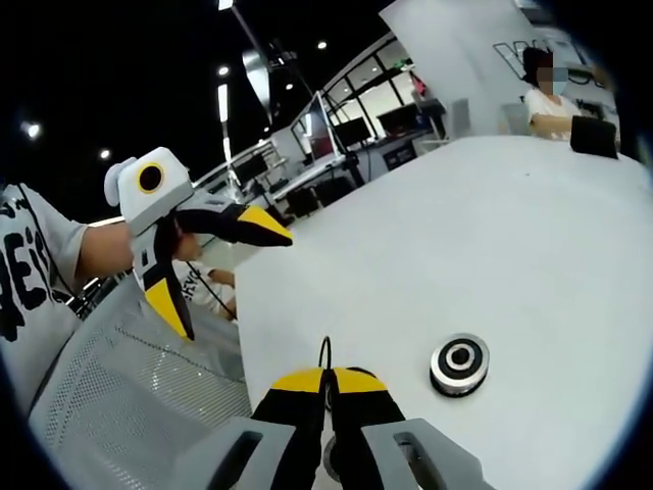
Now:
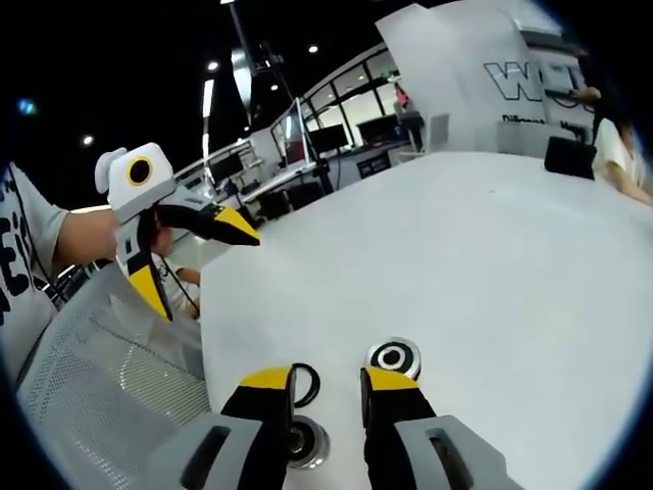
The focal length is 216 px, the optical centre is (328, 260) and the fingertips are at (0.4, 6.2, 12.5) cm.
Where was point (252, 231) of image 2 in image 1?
[283, 230]
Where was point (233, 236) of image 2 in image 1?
[261, 237]
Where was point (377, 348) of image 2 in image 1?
[443, 346]
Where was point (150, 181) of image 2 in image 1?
[163, 187]
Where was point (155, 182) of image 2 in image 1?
[169, 187]
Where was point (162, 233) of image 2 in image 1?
[185, 239]
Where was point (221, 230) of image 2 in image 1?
[248, 231]
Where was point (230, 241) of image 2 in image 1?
[258, 243]
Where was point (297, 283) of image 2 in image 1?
[339, 281]
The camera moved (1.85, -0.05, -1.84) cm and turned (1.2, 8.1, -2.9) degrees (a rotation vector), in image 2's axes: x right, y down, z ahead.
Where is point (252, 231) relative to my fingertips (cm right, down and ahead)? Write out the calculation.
Same point in image 1: (283, 230)
Lens distortion: too large to triangulate
Depth by eye ≈ 17.0 cm
Right of the camera ≈ -6.3 cm
Down from the camera ≈ -2.4 cm
From the fingertips = (right, down, depth) − fingertips = (-6.3, -2.4, 17.0) − (0.4, 6.2, 12.5) = (-6.7, -8.6, 4.5) cm
Would the fingertips close on that exact spot? no
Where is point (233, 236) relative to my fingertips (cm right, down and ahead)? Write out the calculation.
Same point in image 1: (261, 237)
Lens distortion: small
Corrected for the turn = (261, 237) rotated by (-1.2, -8.1, 2.9) degrees = (227, 236)
Parallax in x = 227 − 233 = -6 px, too small to triangulate
Depth by eye ≈ 17.2 cm
Right of the camera ≈ -8.2 cm
Down from the camera ≈ -2.1 cm
From the fingertips = (right, down, depth) − fingertips = (-8.2, -2.1, 17.2) − (0.4, 6.2, 12.5) = (-8.6, -8.3, 4.7) cm
Would the fingertips close on that exact spot? no
